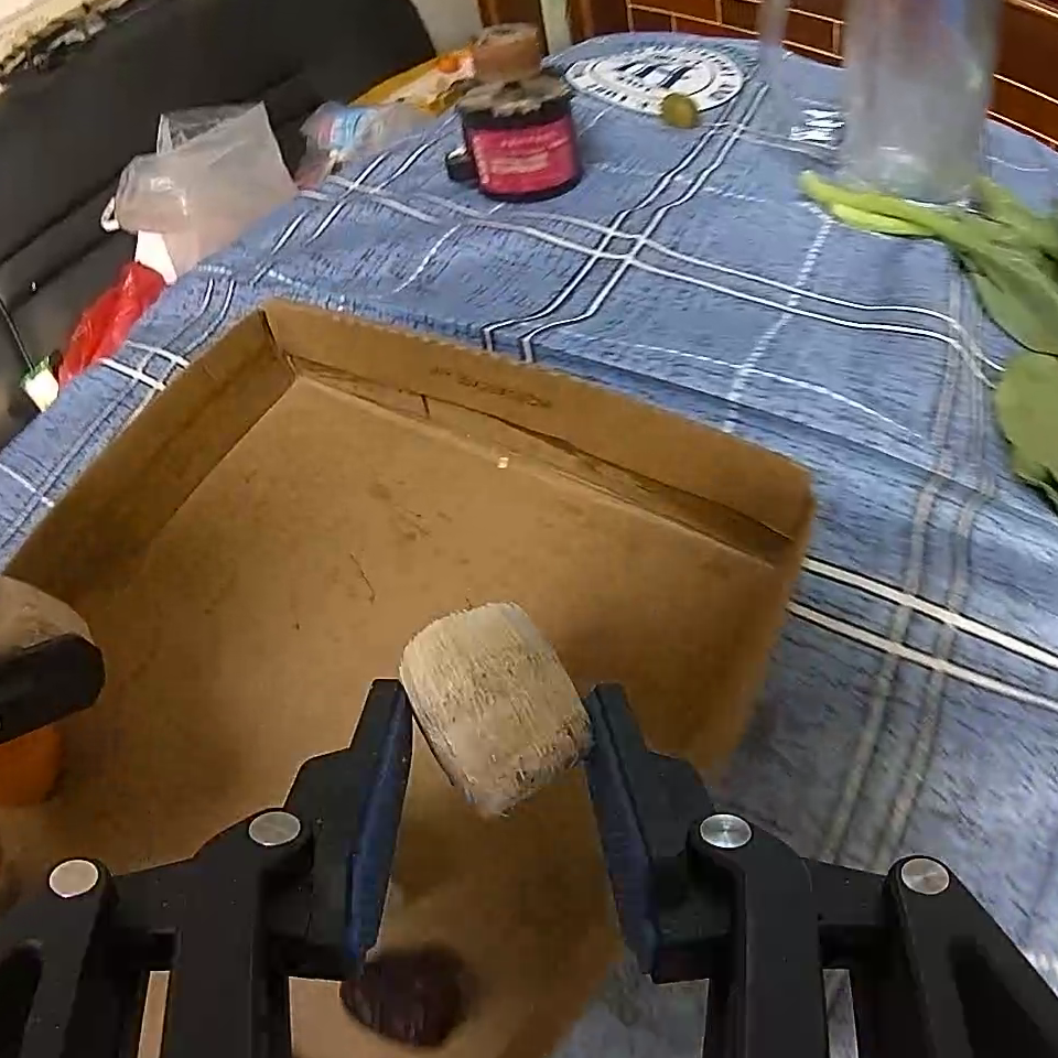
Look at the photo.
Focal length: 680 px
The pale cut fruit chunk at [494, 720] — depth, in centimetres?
10.3
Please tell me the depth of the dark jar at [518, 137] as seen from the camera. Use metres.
0.287
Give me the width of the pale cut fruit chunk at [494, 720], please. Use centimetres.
2.6
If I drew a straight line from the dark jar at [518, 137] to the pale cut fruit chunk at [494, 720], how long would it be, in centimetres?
28.4
